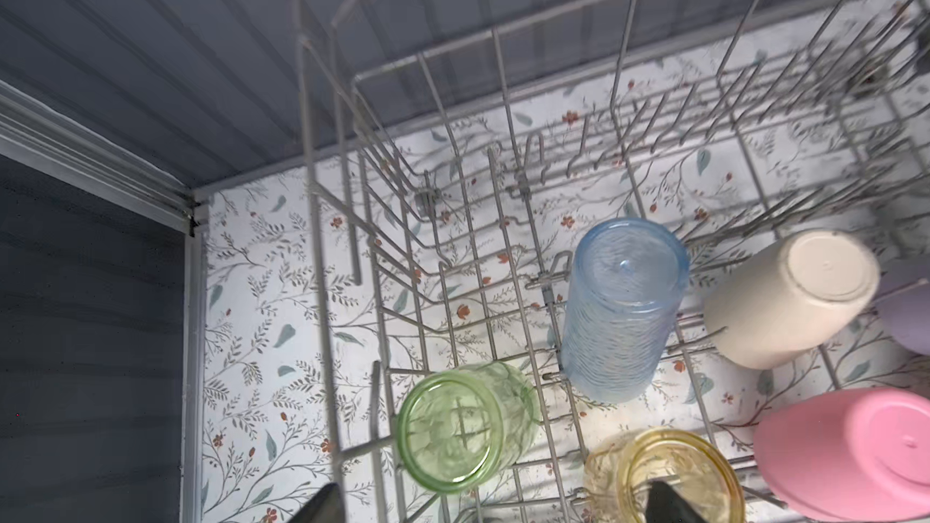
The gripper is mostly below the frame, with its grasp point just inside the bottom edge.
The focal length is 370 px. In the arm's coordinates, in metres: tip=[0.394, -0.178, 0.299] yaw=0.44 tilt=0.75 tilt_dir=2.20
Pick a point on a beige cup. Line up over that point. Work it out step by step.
Beige cup: at (802, 287)
Going straight down, the gripper lands at: (541, 429)
Offset right in the image ≈ 0.168 m
Offset up in the image ≈ 0.085 m
Image right, in the arm's axes = (cos(yaw), sin(yaw)) = (cos(0.44), sin(0.44)) = (0.905, 0.426)
Image up, in the arm's axes = (-sin(yaw), cos(yaw)) = (-0.426, 0.905)
Move = offset right * image right + offset up * image up = 0.168 * (0.905, 0.426) + 0.085 * (-0.426, 0.905) = (0.116, 0.148) m
Goal = tip + move = (0.394, -0.178) + (0.116, 0.148) = (0.510, -0.030) m
Distance to move = sqrt(0.116^2 + 0.148^2) = 0.188 m
Already lined up (within 0.02 m)? 0.188 >= 0.02, so no
